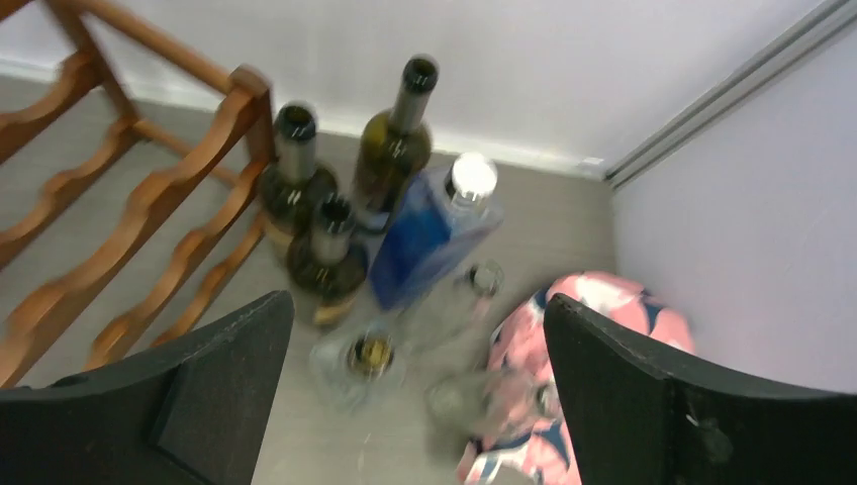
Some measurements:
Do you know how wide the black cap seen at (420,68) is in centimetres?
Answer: Approx. 2.9 cm.
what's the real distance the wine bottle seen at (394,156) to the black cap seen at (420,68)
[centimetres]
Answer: Approx. 9.8 cm.
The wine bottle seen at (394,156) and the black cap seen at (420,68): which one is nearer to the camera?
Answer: The black cap.
